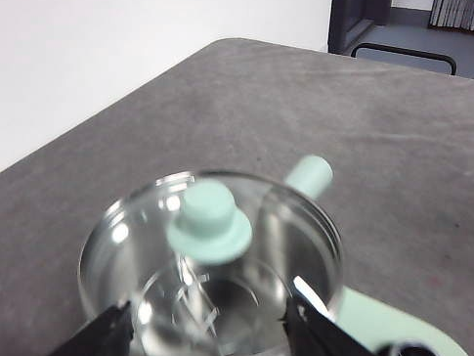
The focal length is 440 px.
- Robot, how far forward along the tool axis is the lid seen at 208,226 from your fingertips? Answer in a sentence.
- Measured along the approach axis, the fingertips are short of the lid seen at 208,226 by 12 cm.
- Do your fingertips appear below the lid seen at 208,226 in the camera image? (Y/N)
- Y.
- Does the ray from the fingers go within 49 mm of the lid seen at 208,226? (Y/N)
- Y
